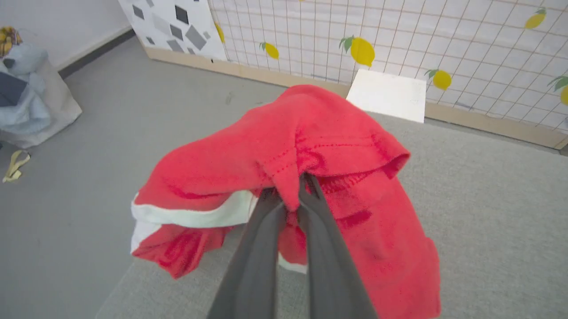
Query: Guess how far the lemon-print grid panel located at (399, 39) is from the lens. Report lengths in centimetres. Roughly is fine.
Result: 63 cm
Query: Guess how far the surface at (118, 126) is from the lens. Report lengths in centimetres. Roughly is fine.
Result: 90 cm
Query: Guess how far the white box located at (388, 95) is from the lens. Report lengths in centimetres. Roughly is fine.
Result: 66 cm
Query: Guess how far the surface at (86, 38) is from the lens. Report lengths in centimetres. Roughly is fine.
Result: 124 cm
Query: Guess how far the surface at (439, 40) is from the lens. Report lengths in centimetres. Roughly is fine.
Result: 59 cm
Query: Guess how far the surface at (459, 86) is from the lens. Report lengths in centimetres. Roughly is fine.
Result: 65 cm
